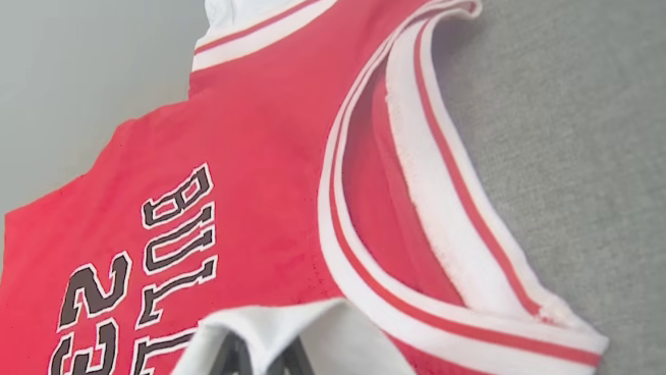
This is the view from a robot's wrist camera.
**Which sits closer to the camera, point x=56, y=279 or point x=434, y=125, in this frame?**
Point x=434, y=125.

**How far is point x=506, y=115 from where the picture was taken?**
7.5 inches.

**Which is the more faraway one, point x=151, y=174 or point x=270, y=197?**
Point x=151, y=174.

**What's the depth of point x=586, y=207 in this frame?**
6.2 inches.

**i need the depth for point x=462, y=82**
8.3 inches.

